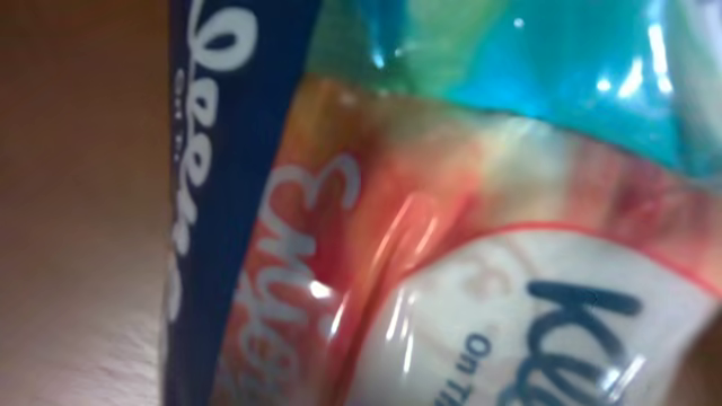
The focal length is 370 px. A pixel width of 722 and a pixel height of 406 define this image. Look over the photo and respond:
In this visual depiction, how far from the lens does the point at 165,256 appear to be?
0.131 meters

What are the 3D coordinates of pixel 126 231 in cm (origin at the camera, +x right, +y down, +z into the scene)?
(-8.6, 1.0, 13.3)

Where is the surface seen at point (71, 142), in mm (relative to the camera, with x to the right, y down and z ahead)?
(-106, -22, 133)

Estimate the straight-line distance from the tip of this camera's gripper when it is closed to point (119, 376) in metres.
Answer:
0.104

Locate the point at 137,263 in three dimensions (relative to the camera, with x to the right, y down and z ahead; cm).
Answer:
(-8.2, 2.2, 13.3)

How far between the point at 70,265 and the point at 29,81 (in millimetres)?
69

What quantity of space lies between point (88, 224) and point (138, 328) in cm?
4.3

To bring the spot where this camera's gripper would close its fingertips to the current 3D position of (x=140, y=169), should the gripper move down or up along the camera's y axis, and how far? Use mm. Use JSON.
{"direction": "up", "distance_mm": 46}

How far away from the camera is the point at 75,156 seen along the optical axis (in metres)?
0.133

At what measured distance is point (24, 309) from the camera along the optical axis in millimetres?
139

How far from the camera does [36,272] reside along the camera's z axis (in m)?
0.137

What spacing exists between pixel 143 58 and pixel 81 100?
2.9 cm

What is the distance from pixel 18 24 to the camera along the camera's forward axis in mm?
132

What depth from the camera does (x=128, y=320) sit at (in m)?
0.135

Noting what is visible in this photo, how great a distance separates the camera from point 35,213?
0.136m

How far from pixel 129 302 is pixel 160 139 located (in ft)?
0.202

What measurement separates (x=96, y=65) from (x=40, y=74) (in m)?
0.022

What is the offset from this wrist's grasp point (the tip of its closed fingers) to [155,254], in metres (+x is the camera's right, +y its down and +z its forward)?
(-0.074, -0.016, 0.036)

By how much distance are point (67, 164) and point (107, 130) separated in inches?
0.82

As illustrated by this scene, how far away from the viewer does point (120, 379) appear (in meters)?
0.137

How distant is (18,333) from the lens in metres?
0.140
